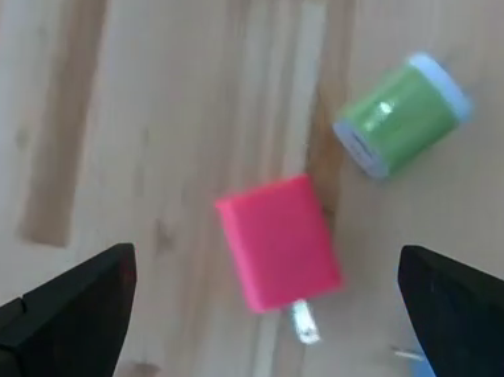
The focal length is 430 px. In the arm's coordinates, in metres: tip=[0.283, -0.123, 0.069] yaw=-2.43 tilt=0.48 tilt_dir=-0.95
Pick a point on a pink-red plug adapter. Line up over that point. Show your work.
Pink-red plug adapter: at (278, 241)
Spot straight below the gripper: (254, 266)
Gap right in the picture ≈ 0.007 m
Gap up in the picture ≈ 0.008 m
Picture right, in the arm's axes = (cos(yaw), sin(yaw)) = (cos(-2.43), sin(-2.43)) = (-0.757, -0.653)
Picture up, in the arm's axes = (-sin(yaw), cos(yaw)) = (0.653, -0.757)
Move = gap right × picture right + gap up × picture up = 0.007 × (-0.757, -0.653) + 0.008 × (0.653, -0.757) = (0.000, -0.011) m
Goal = tip + move = (0.283, -0.123) + (0.000, -0.011) = (0.283, -0.134) m
Length of the move = √(0.000² + (-0.011)²) = 0.011 m
Lined up to begin with (within 0.02 m)? 0.011 < 0.02, so yes
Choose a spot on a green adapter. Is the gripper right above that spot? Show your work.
Green adapter: at (398, 115)
Spot straight below the gripper: (254, 266)
Gap right in the picture ≈ 0.047 m
Gap up in the picture ≈ 0.049 m
Picture right, in the arm's axes = (cos(yaw), sin(yaw)) = (cos(-2.43), sin(-2.43)) = (-0.757, -0.653)
Picture up, in the arm's axes = (-sin(yaw), cos(yaw)) = (0.653, -0.757)
Move = gap right × picture right + gap up × picture up = 0.047 × (-0.757, -0.653) + 0.049 × (0.653, -0.757) = (-0.004, -0.068) m
Goal = tip + move = (0.283, -0.123) + (-0.004, -0.068) = (0.279, -0.191) m
Length of the move = √((-0.004)² + (-0.068)²) = 0.068 m
Lined up (within 0.02 m)? 0.068 ≥ 0.02, so no
